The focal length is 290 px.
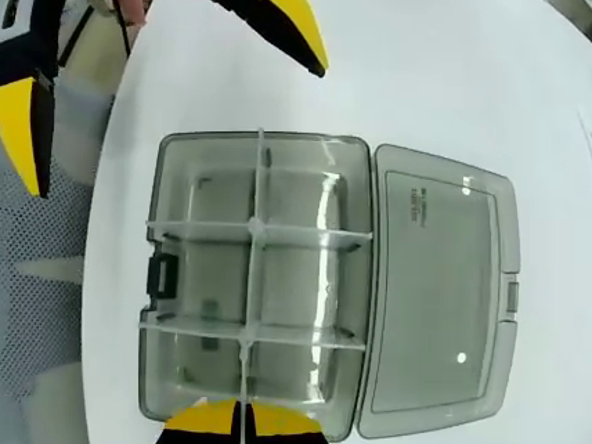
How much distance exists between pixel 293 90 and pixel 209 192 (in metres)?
0.103

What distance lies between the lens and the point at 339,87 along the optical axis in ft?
0.697

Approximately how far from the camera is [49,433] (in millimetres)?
138

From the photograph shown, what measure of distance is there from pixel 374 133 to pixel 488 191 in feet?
0.302

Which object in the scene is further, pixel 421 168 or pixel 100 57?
pixel 100 57

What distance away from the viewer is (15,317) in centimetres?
15.2

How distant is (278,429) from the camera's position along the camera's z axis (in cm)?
7.3

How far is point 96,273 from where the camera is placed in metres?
0.175

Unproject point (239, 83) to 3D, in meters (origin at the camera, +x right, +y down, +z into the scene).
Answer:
(-0.039, -0.111, 0.211)

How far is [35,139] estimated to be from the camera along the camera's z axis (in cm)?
7.1

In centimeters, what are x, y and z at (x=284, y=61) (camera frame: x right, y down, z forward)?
(-0.4, -13.4, 21.8)

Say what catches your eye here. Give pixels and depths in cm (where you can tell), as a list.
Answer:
- flat hinged lid (443,292): 15.6 cm
- thin clear divider strip (252,280)

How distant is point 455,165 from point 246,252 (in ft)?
0.482

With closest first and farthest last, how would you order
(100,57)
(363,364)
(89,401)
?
1. (363,364)
2. (89,401)
3. (100,57)

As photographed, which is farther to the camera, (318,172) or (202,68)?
(202,68)

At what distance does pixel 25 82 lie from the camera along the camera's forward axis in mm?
61

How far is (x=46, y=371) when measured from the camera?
169 mm

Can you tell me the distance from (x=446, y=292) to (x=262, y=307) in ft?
0.376
